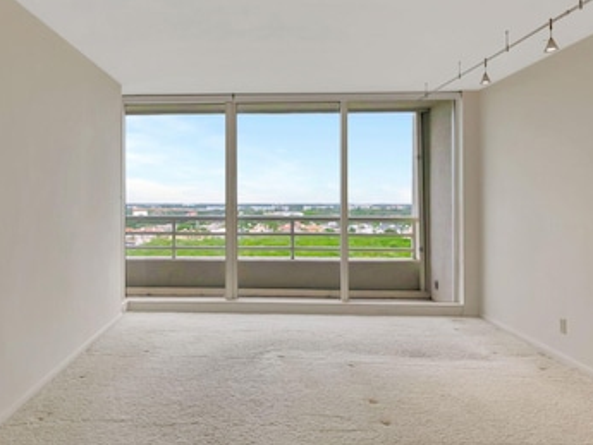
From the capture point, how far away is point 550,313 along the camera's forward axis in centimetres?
394

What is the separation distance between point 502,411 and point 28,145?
317cm

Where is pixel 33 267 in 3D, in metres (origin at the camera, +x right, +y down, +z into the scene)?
(-1.64, 0.28, 2.67)

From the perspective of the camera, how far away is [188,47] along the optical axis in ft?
10.8

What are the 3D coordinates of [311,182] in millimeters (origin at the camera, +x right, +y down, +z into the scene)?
(134, -463, 5448)

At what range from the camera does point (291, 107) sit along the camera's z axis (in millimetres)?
5246

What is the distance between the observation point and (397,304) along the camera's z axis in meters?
5.10

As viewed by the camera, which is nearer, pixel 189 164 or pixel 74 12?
pixel 74 12

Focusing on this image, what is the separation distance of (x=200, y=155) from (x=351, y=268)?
2.32 meters

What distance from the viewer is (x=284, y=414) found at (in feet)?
8.62

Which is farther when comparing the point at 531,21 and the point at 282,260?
the point at 282,260

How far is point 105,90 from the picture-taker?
3949 millimetres

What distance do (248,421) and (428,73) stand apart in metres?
3.29

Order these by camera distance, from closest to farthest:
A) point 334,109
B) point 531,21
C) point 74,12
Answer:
point 74,12 → point 531,21 → point 334,109

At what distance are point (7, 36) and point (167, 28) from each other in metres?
0.96

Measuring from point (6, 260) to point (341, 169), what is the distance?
11.7 ft

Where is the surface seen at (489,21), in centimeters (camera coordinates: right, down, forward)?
(115, -124, 303)

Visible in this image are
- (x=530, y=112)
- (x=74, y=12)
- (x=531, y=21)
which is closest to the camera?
(x=74, y=12)

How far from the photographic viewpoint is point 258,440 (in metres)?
2.33

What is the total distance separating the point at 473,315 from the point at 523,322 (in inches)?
30.9

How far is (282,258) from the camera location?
5.94 m

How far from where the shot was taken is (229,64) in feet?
12.3

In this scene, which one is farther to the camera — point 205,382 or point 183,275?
point 183,275
